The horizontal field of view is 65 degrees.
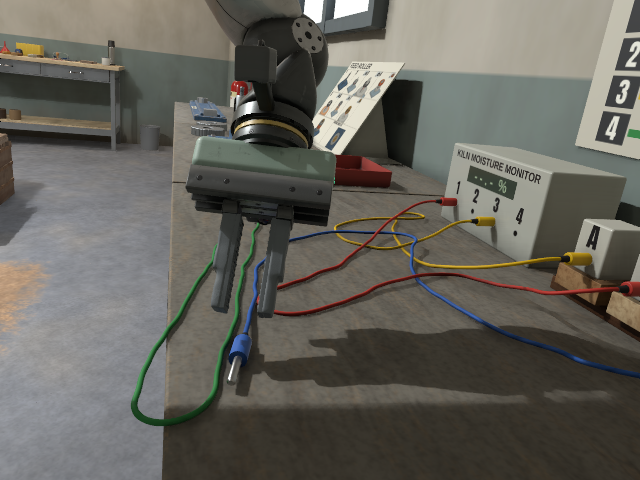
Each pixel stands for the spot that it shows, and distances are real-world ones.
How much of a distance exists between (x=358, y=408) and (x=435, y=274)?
28.1 cm

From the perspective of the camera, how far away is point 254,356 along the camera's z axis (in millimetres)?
384

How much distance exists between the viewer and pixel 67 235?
9.665ft

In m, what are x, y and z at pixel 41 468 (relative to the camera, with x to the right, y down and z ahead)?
(-0.734, 0.602, 1.315)

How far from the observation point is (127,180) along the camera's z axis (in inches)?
172.19

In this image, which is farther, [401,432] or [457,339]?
[457,339]

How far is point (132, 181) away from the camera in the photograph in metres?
4.360

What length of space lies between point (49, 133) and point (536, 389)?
659.2 centimetres

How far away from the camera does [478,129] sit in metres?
1.063

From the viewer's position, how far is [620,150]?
719mm

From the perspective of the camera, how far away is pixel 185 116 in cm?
193.9

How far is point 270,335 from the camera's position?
1.370 feet

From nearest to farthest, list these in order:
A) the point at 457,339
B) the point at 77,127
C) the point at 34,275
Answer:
1. the point at 457,339
2. the point at 34,275
3. the point at 77,127

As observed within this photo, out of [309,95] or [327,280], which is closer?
[309,95]

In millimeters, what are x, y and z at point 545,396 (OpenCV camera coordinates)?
(171, 118, 377)

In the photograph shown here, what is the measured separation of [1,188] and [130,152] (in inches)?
93.45

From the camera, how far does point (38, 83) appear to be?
18.673 feet

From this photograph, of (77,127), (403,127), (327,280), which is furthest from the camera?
(77,127)

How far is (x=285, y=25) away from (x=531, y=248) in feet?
1.404

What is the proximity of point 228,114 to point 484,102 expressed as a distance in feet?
4.644

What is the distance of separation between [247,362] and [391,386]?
0.356 ft

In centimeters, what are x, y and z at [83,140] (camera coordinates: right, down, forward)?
(-284.3, -119.6, 600.0)

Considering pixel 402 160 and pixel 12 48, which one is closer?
pixel 402 160
